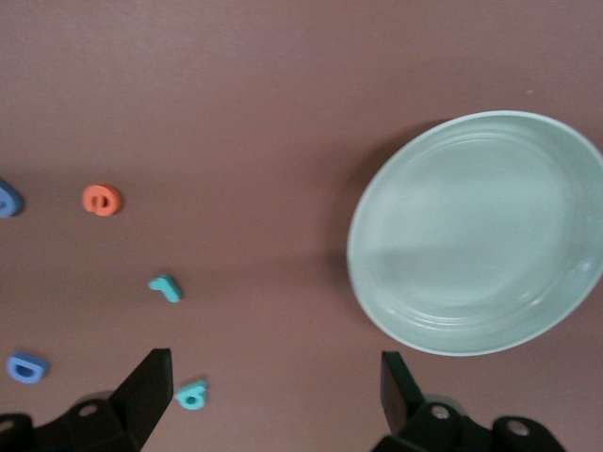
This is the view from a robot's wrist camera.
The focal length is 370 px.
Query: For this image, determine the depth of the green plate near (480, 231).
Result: Estimated at 0.290 meters.
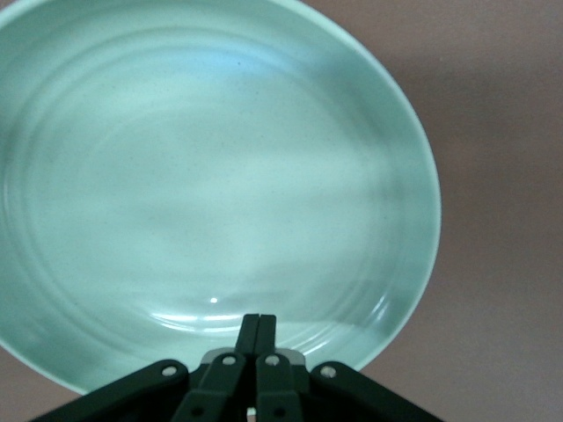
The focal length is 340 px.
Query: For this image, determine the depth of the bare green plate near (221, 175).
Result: Estimated at 0.145 meters.
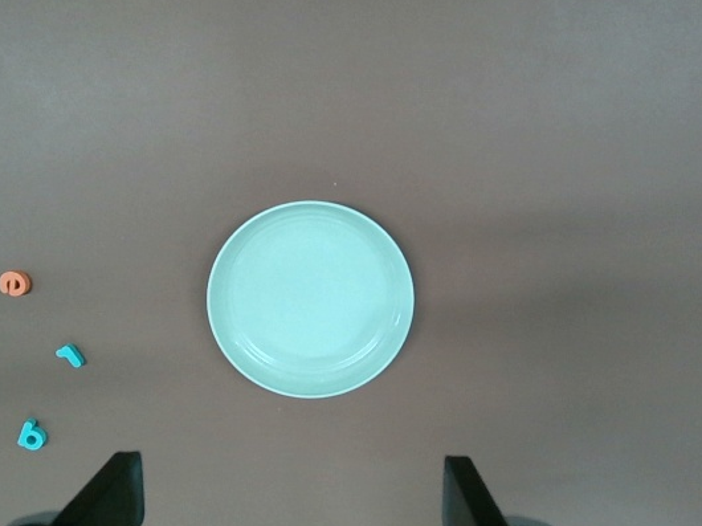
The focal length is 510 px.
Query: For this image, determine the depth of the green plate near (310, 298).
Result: Estimated at 0.510 meters.
